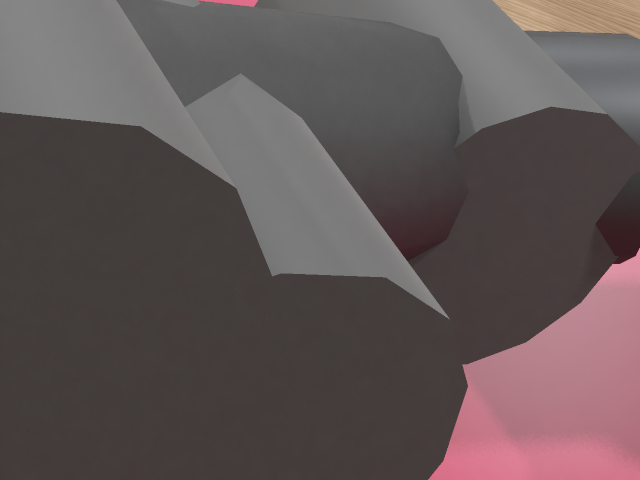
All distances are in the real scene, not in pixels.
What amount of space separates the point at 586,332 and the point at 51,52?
0.39 meters

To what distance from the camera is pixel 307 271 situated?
0.25 metres

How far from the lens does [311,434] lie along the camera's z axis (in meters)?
0.28

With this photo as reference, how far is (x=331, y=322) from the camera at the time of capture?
26.0 cm

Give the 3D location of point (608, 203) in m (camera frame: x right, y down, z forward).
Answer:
(0.093, -0.012, 0.445)

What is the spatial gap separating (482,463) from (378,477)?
0.774 feet

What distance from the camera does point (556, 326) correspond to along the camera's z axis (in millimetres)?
579

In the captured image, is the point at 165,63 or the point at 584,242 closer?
the point at 165,63

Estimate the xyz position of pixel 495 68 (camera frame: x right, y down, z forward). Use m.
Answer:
(0.053, -0.052, 0.419)

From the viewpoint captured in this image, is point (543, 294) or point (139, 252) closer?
point (139, 252)

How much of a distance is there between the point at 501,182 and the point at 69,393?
0.672 feet

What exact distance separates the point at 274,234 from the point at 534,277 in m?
0.21

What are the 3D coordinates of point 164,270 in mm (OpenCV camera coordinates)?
(-26, 5, 234)

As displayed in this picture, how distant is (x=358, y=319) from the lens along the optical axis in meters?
0.26

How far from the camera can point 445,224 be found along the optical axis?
413 millimetres

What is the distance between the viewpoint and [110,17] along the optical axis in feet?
0.84

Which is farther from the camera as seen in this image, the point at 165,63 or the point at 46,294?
the point at 165,63

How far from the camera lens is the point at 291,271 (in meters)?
0.25

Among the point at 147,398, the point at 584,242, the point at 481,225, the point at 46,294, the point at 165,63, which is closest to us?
the point at 46,294

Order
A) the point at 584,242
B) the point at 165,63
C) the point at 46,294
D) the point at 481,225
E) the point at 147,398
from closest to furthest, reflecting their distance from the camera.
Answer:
the point at 46,294
the point at 147,398
the point at 165,63
the point at 481,225
the point at 584,242

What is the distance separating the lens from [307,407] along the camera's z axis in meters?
0.27

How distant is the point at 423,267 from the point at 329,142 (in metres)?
0.10
